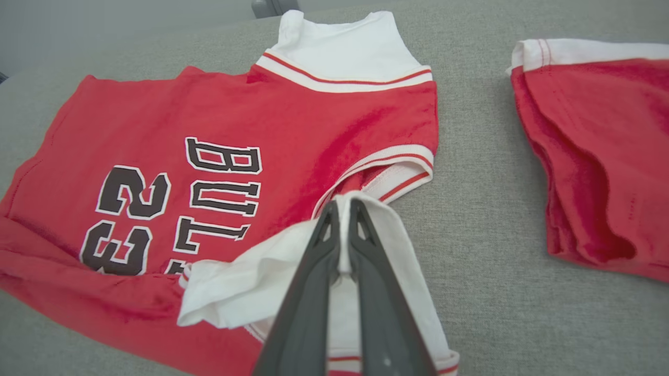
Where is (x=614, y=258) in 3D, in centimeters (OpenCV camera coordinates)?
(13.5, 3.4, 11.7)

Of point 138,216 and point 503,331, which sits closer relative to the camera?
point 503,331

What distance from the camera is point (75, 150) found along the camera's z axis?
256 mm

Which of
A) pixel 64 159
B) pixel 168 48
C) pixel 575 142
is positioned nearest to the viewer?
pixel 575 142

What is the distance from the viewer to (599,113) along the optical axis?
0.14 m

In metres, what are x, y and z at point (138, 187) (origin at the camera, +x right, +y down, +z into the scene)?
(-0.164, 0.000, 0.215)

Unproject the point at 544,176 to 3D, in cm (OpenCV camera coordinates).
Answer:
(14.1, -0.7, 16.8)

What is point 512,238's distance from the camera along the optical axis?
158 mm

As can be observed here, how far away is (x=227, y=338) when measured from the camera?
155 mm

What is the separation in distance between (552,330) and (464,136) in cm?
13.1

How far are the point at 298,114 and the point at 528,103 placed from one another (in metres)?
0.17

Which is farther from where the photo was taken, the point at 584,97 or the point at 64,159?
the point at 64,159

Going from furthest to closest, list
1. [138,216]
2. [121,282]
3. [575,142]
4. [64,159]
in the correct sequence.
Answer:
[64,159] > [138,216] > [121,282] > [575,142]

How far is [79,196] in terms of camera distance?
23.0 centimetres

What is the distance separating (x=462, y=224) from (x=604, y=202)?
0.07 metres

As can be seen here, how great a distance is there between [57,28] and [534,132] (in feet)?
3.53

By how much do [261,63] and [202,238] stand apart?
15.9cm

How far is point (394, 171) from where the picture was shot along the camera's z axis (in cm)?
17.1

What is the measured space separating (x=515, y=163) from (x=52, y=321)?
0.38m

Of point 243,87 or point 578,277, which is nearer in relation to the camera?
point 578,277

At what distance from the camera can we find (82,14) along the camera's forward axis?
61.3 centimetres

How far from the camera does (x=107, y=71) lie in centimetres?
32.1

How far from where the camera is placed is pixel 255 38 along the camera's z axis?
29.2 cm
